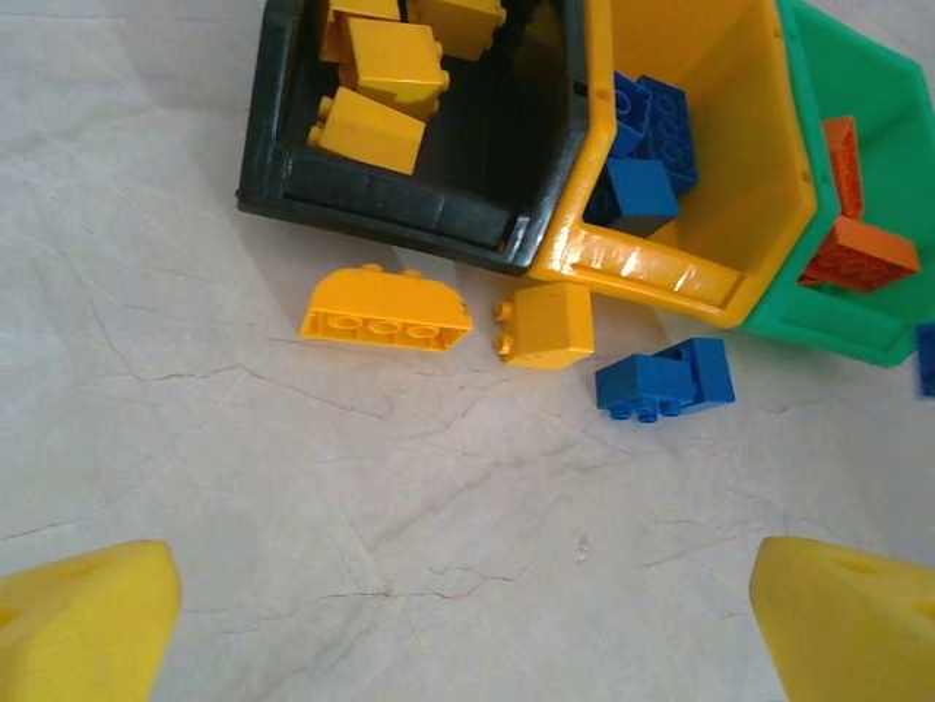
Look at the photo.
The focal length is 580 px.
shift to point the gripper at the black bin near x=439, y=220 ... Left: 1 centimeter, then up: 2 centimeters.
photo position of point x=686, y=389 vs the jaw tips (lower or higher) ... Higher.
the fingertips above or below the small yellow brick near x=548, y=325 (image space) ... Below.
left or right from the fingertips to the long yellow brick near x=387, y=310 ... Left.
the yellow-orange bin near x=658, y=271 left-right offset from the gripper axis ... Right: 9 centimeters.
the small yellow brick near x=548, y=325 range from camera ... 25 centimeters.
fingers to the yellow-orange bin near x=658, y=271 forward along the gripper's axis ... 18 centimeters.
